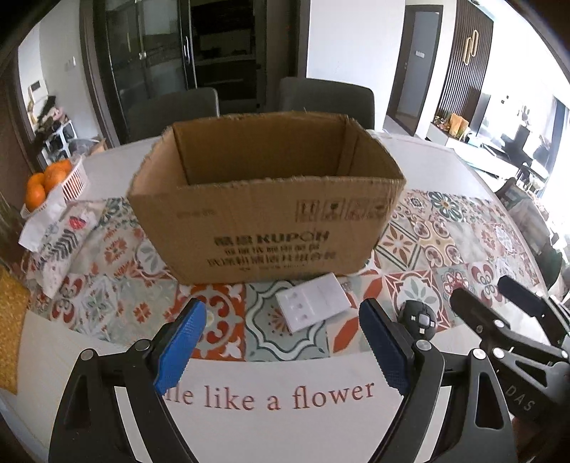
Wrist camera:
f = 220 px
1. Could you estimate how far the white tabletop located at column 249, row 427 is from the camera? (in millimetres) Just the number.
162
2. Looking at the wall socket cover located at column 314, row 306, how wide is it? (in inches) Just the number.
2.0
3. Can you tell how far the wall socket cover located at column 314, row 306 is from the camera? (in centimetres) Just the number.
23.3
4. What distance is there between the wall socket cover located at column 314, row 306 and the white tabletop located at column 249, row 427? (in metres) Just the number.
0.154
